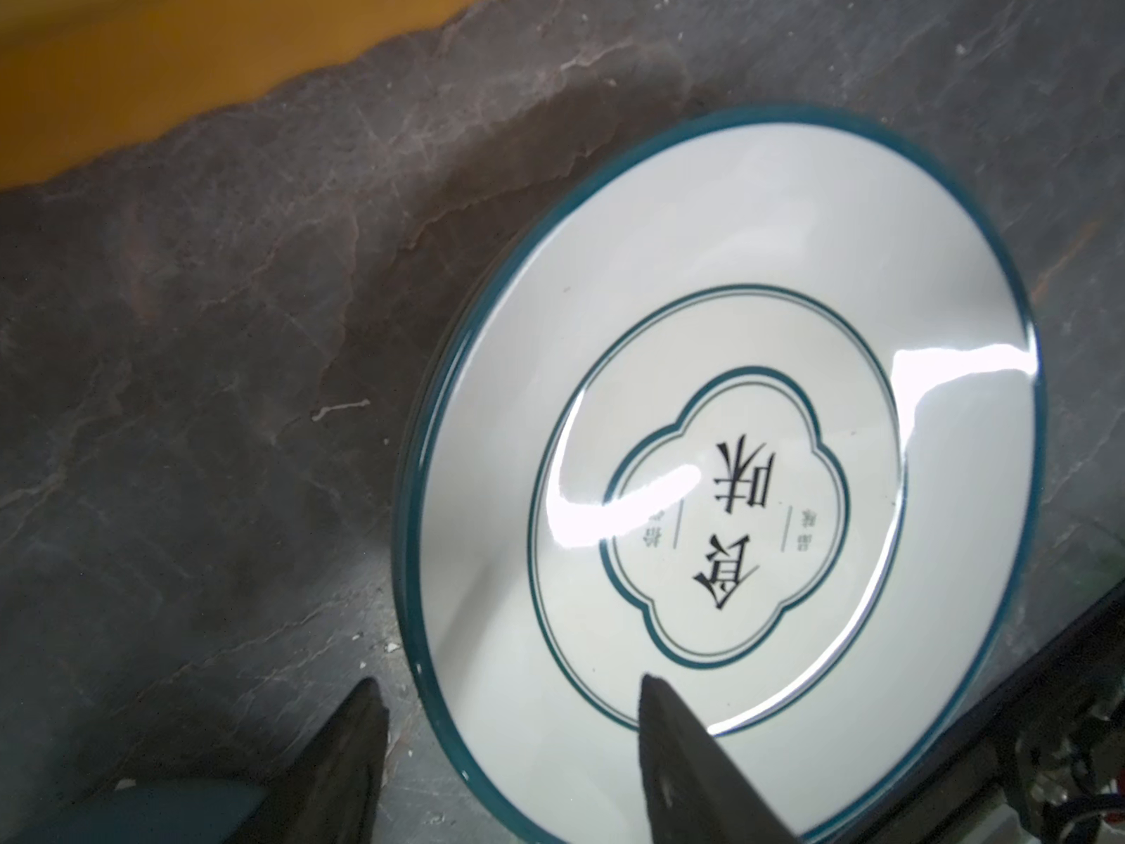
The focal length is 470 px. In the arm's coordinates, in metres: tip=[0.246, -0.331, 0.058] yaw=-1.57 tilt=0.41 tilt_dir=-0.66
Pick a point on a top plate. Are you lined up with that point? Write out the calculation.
Top plate: at (718, 490)
Spot straight below the gripper: (480, 626)
Gap right in the picture ~ 0.076 m
Gap up in the picture ~ 0.026 m
Picture right, in the arm's axes = (cos(yaw), sin(yaw)) = (cos(-1.57), sin(-1.57)) = (0.001, -1.000)
Picture up, in the arm's axes = (-sin(yaw), cos(yaw)) = (1.000, 0.001)
Move = gap right * picture right + gap up * picture up = 0.076 * (0.001, -1.000) + 0.026 * (1.000, 0.001) = (0.026, -0.076) m
Target = tip + move = (0.246, -0.331) + (0.026, -0.076) = (0.272, -0.407) m
Distance to move = sqrt(0.026**2 + (-0.076)**2) = 0.080 m
Lined up (within 0.02 m)? 0.080 >= 0.02, so no
